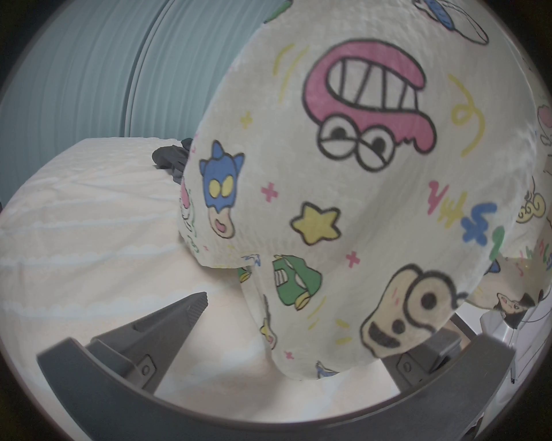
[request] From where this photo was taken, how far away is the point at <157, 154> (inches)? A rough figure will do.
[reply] I'd estimate 13in.
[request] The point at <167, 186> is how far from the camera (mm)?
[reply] The camera is 291mm from the point at <167, 186>.
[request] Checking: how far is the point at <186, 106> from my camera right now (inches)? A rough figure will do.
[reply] 36in or so.
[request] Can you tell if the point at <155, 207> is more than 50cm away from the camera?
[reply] nope
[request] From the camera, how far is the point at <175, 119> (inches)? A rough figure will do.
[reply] Around 37in.
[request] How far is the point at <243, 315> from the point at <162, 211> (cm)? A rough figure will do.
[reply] Around 21cm.
